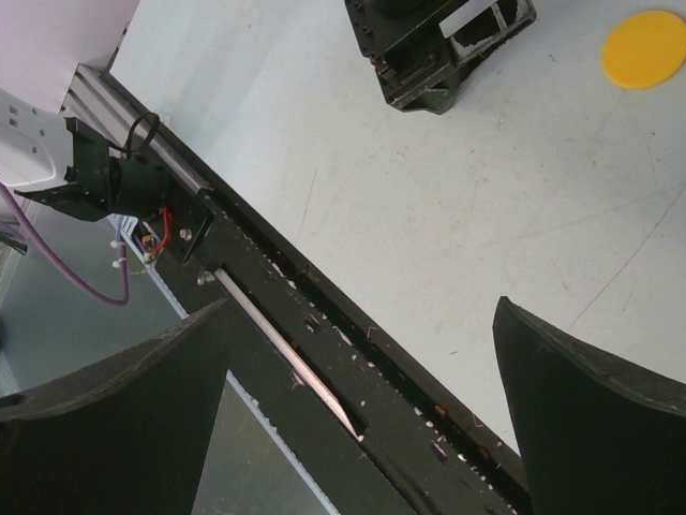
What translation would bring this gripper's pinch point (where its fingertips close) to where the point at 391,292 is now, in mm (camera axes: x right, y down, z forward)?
(35, 12, 234)

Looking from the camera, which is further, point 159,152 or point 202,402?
point 159,152

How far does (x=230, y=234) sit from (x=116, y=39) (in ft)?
1.473

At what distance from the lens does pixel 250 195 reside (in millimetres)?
486

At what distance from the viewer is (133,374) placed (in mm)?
88

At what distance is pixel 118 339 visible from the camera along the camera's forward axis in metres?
0.596

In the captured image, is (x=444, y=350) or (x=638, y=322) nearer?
(x=638, y=322)

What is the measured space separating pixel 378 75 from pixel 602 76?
15.3 centimetres

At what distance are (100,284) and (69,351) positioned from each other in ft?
0.388

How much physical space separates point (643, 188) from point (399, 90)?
16.9 centimetres

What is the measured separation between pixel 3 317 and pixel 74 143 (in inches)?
20.31

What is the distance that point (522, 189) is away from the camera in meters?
0.328

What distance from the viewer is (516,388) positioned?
0.123 meters

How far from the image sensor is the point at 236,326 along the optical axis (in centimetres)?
47.5

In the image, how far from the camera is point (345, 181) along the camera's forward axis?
1.374 ft

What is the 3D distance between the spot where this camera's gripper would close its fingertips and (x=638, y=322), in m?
0.224

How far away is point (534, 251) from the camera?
32.0 cm

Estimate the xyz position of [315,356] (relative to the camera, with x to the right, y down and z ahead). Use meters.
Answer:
(-0.024, 0.090, 0.421)

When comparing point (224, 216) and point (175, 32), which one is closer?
point (224, 216)

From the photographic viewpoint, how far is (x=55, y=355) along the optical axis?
68.3 centimetres

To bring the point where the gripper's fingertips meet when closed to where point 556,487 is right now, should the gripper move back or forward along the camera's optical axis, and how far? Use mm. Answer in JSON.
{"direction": "back", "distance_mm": 51}

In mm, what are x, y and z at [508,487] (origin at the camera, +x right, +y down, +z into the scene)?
(117, 163, 319)

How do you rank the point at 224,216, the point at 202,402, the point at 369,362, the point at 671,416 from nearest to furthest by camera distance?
1. the point at 671,416
2. the point at 202,402
3. the point at 369,362
4. the point at 224,216

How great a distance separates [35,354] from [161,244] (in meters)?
0.343

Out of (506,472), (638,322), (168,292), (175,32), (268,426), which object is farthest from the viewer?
(175,32)

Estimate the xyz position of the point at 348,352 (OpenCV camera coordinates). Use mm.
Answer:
(6, 82, 400)

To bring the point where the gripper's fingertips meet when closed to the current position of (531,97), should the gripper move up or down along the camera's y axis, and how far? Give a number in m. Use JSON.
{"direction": "up", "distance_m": 0.134}
